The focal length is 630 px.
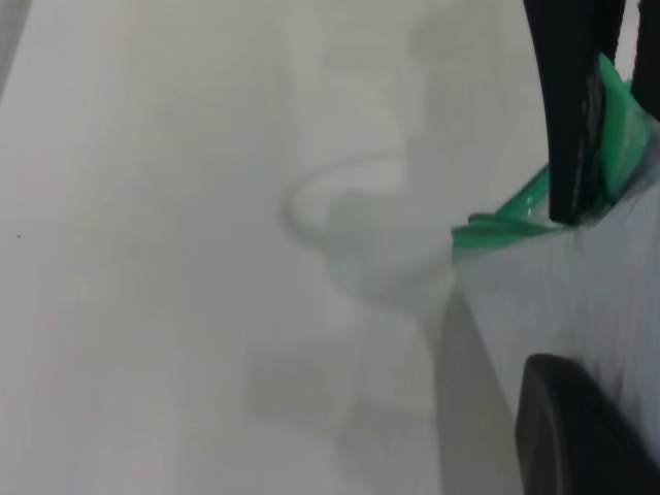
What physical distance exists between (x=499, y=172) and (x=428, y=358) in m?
0.115

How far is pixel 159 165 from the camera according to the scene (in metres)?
0.366

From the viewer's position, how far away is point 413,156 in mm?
353

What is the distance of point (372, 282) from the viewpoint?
0.315 meters

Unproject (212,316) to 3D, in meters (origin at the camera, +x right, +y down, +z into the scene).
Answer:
(-0.061, 0.030, 0.313)

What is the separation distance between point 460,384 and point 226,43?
266 millimetres

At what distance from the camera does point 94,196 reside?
0.359 meters

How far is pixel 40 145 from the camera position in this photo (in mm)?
382

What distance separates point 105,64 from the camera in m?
0.413

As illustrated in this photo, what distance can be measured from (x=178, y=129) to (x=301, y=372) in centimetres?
17.4

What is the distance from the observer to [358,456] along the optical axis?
0.271 meters

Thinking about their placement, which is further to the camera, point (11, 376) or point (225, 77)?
point (225, 77)

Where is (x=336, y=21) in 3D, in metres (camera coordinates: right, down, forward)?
(0.000, -0.151, 0.410)

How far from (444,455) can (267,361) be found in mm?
91

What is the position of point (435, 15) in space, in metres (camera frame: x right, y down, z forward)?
(0.062, -0.152, 0.403)

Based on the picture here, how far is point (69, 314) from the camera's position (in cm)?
32.1

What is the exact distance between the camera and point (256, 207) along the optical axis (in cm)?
34.4

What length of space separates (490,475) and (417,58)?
24.8cm

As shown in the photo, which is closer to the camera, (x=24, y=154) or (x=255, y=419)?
(x=255, y=419)

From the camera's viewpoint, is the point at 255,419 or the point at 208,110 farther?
the point at 208,110

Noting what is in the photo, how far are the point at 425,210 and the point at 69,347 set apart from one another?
0.191 m
